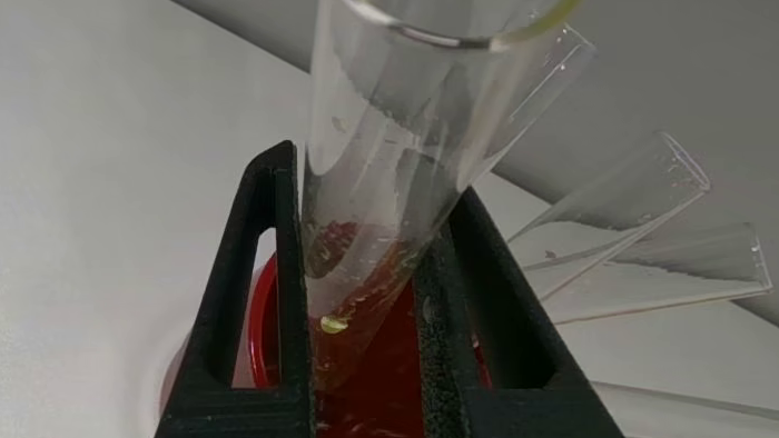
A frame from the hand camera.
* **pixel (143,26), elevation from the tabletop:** 0.0 in
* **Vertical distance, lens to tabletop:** 9.9 in
